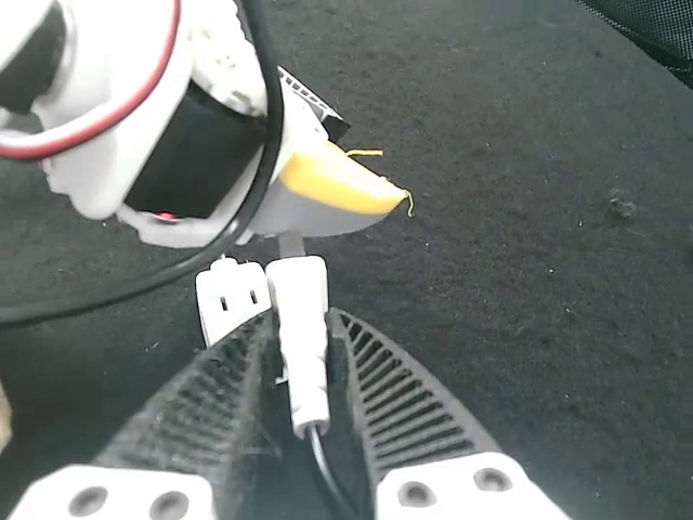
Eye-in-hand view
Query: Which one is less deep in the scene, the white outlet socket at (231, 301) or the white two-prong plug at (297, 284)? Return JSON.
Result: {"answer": "white two-prong plug"}
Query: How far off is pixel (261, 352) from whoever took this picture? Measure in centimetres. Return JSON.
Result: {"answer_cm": 10.9}
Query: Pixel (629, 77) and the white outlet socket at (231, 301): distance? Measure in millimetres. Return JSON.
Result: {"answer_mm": 352}
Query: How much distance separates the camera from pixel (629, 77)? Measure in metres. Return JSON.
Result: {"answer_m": 0.371}
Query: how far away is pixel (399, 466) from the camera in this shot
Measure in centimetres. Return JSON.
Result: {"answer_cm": 8.1}
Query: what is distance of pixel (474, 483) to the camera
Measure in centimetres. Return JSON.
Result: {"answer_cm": 7.5}
